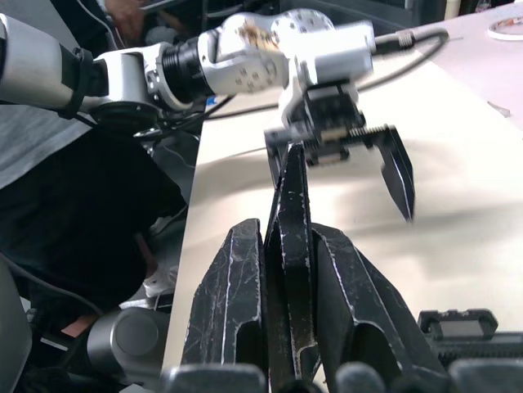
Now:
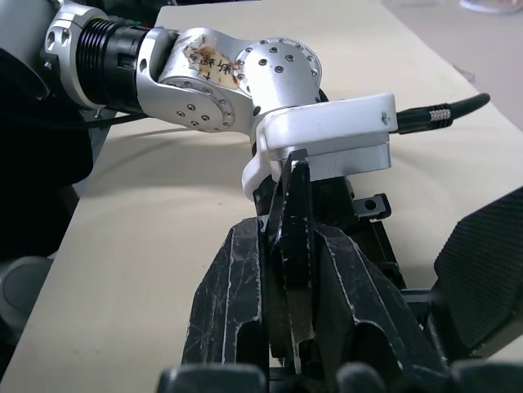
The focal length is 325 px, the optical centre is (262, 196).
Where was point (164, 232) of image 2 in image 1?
hidden
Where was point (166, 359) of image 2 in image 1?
out of view
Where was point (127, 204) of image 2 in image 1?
hidden
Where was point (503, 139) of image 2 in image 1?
out of view
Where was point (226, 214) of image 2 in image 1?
hidden
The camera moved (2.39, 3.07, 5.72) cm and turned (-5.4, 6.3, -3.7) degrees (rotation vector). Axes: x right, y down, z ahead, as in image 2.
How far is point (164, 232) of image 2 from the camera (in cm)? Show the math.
In image 1: hidden, so can't triangulate
Depth by eye ~ 22.1 cm
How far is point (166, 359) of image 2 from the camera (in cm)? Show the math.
In image 1: out of view, so can't triangulate
Depth by eye ~ 16.4 cm
